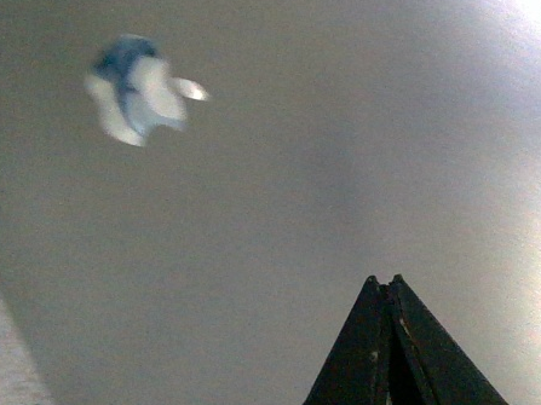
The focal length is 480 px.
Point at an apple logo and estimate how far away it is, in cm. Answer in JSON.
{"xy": [136, 92], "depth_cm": 14.4}
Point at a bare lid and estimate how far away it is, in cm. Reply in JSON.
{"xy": [311, 173], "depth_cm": 13.5}
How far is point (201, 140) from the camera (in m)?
0.14
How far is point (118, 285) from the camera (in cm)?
17.4
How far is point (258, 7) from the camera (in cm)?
12.3
